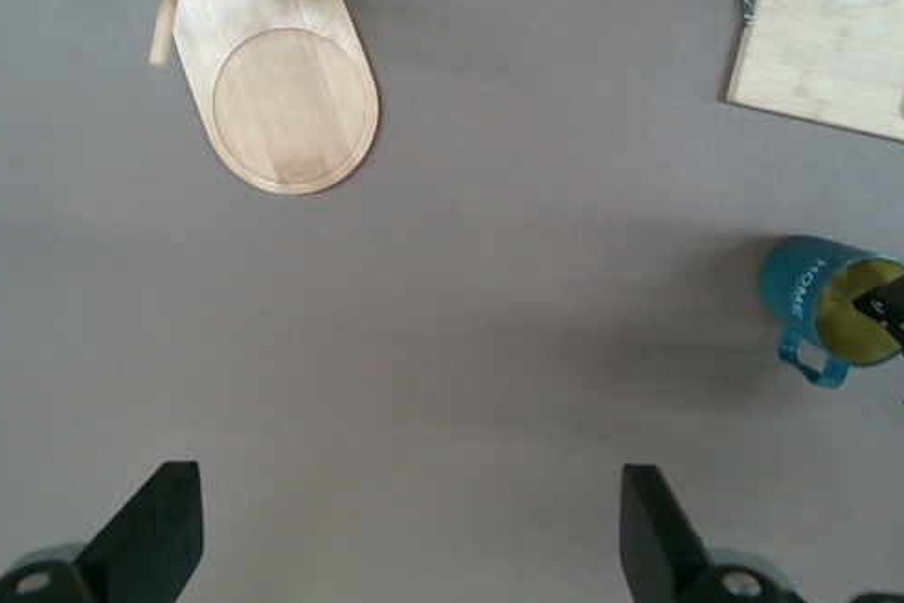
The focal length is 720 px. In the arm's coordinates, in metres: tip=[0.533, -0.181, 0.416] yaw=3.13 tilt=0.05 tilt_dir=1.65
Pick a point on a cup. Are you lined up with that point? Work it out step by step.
Cup: pixel (814, 278)
Spot straight below the gripper: (441, 241)
Error right in the image ≈ 0.271 m
Error up in the image ≈ -0.022 m
Image right, in the arm's axes = (cos(yaw), sin(yaw)) = (cos(3.13), sin(3.13)) = (-1.000, 0.012)
Image up, in the arm's axes = (-sin(yaw), cos(yaw)) = (-0.012, -1.000)
Move = error right × image right + error up × image up = 0.271 × (-1.000, 0.012) + (-0.022) × (-0.012, -1.000) = (-0.271, 0.025) m
New position = tip + move = (0.533, -0.181) + (-0.271, 0.025) = (0.262, -0.156) m
Distance to move = √((-0.271)² + 0.025²) = 0.272 m
Lined up (within 0.02 m)? 0.272 ≥ 0.02, so no
